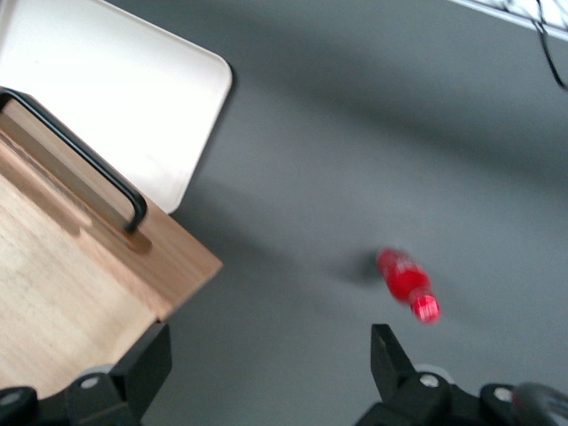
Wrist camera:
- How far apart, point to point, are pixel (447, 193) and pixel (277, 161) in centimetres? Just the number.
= 27.0
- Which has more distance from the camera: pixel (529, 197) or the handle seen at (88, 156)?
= pixel (529, 197)
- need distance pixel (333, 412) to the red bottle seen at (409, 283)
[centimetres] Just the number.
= 32.9
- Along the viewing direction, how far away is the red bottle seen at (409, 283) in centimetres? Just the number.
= 41.2
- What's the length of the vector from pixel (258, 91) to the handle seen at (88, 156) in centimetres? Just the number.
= 31.1
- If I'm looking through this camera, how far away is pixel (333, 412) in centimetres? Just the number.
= 59.6
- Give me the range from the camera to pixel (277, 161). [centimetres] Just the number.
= 54.4
